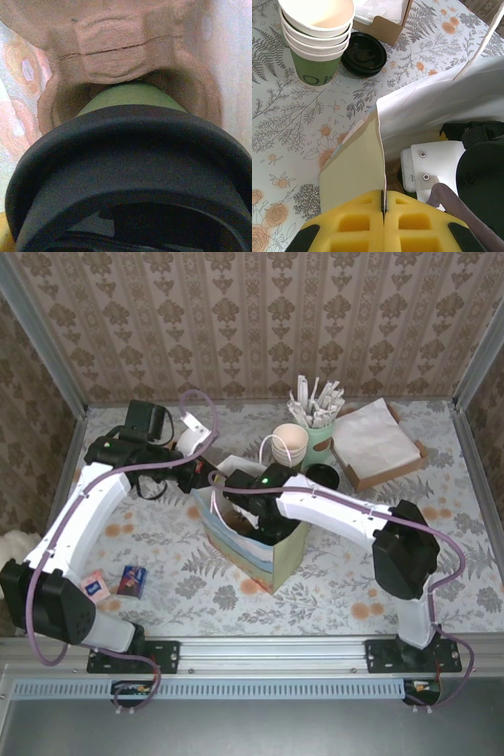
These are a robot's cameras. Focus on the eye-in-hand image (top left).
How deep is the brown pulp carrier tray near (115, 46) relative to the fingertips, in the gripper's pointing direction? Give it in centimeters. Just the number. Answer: 6.4
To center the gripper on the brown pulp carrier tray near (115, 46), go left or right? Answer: left
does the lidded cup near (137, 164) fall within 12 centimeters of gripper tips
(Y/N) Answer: Y.
